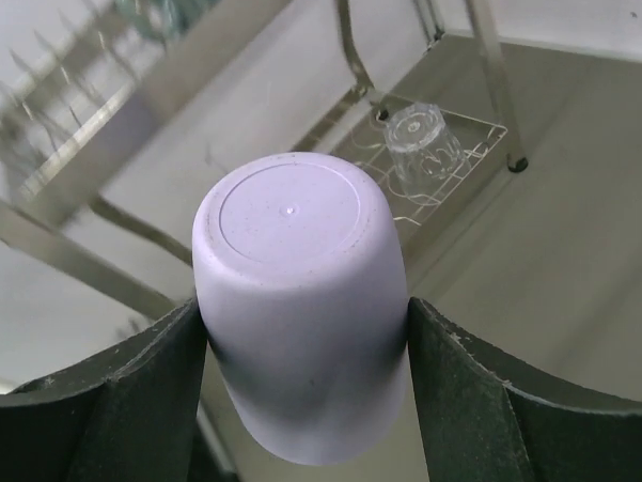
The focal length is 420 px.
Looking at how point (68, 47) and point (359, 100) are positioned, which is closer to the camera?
point (68, 47)

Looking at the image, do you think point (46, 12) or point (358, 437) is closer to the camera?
point (358, 437)

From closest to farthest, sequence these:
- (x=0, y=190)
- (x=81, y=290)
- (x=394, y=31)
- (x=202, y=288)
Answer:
(x=202, y=288) → (x=0, y=190) → (x=81, y=290) → (x=394, y=31)

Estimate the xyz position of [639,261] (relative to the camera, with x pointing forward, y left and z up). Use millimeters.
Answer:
(401, -309, -20)

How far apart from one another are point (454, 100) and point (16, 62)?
590 mm

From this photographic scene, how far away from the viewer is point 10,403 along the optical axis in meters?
0.06

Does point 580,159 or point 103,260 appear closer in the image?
point 103,260

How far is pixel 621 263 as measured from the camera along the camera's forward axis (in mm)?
408

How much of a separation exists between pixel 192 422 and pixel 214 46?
0.727 feet

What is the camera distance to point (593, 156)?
48.5cm

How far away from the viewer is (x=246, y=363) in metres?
0.12

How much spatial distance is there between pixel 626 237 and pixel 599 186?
0.236 feet

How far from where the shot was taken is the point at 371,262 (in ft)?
0.34

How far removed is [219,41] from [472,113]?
1.515 feet

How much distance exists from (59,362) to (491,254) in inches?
27.70

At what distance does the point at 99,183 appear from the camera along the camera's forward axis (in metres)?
0.26

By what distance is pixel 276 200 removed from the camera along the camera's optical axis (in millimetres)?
115

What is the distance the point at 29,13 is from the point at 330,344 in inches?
23.14

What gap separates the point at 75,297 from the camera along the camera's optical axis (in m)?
0.67

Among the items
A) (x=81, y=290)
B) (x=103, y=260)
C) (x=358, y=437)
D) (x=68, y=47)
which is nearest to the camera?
(x=358, y=437)

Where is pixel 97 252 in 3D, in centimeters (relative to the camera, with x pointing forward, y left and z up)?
(65.4, 35.2, -1.9)

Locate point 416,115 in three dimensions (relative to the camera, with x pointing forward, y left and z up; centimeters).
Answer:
(46.2, -10.5, 13.7)

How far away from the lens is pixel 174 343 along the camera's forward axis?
0.352 feet
